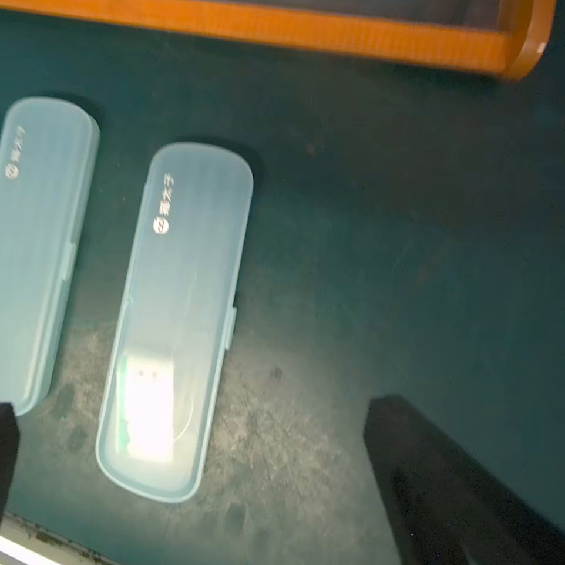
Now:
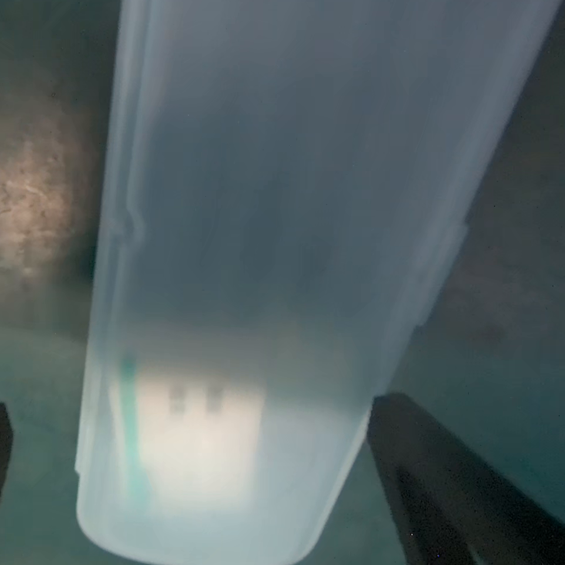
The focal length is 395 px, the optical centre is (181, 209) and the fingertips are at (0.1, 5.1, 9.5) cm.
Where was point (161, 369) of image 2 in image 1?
[135, 358]
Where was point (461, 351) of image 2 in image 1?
[264, 385]
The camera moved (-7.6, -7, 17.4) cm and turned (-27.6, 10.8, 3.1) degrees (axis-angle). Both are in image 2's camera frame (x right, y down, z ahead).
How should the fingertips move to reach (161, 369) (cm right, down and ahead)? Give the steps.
Match in image 1: (135, 358)
Lens distortion: small, but non-square pixels can throw off triangulation
Estimated depth ≈ 11.2 cm
Right of the camera ≈ -0.6 cm
Down from the camera ≈ 4.2 cm
From the fingertips = (right, down, depth) - fingertips = (-0.6, 4.2, 11.2) - (0.1, 5.1, 9.5) = (-0.7, -0.9, 1.7) cm
Between the fingers? no
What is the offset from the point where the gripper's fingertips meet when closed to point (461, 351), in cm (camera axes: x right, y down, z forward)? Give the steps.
Match in image 1: (264, 385)
Lens distortion: small
Without the rotation = (264, 385) rotated by (27.6, -10.8, -3.1) degrees = (187, 180)
Parallax in x = 187 - 461 = -274 px
Pixels from centre = 187 - 181 = 6 px
Depth = (focal length · move right - pixels from centre · move ahead) / parallax = (395 · (-7.6) - 6 · 17.4) / (-274) = (-3002 - 104.4) / (-274) = -3106.4 / (-274) = 11.3 cm
Right of the camera ≈ 8.0 cm
Down from the camera ≈ 3.8 cm
From the fingertips = (right, down, depth) - fingertips = (8.0, 3.8, 11.3) - (0.1, 5.1, 9.5) = (7.9, -1.3, 1.8) cm
Between the fingers? no
